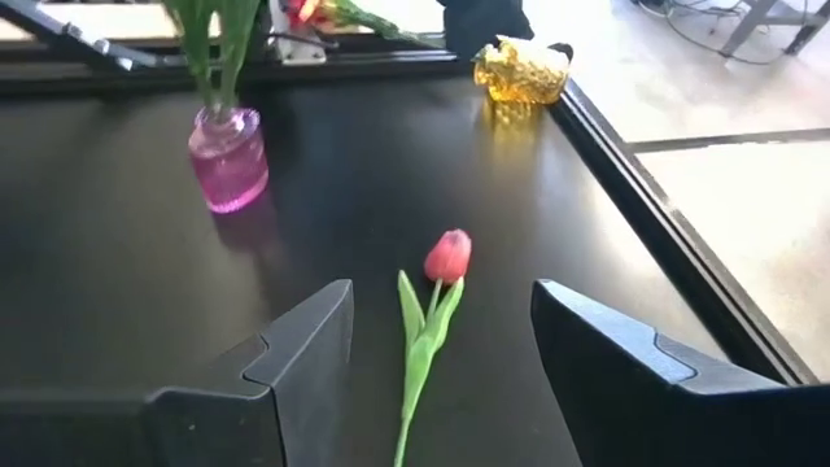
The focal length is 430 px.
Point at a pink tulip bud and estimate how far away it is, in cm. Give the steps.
Pixel: (449, 254)
Edges: (435, 280), (466, 234)
Size in pixels = √((466 − 435)² + (280 − 234)²) = 55 px
Real size ≈ 4.6 cm
Distance = focal length × real size / size in pixels = 430 × 4.6 / 55 = 36.0 cm
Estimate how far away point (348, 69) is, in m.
0.515
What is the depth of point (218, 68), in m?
0.282
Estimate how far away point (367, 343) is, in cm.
31.4
